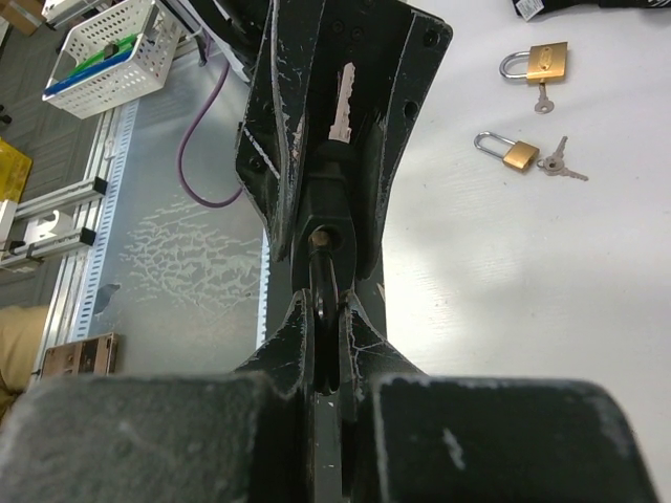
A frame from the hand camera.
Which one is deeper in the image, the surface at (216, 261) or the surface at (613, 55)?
the surface at (216, 261)
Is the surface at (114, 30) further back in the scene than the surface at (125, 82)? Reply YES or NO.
YES
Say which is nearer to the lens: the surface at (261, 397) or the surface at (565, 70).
the surface at (261, 397)
